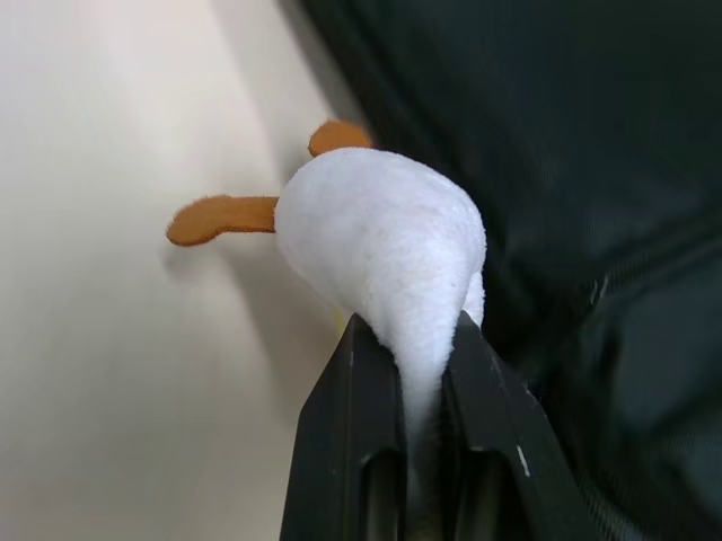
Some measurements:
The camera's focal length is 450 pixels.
The point at <349, 336> and the point at <225, 335>: which of them is farther from the lens?
the point at <225, 335>
The point at <241, 311> and the point at <412, 90>: which of them is farther from the lens?
the point at <412, 90>
The point at <195, 291> and the point at <373, 249>: which of them is farther from the lens?
the point at <195, 291>
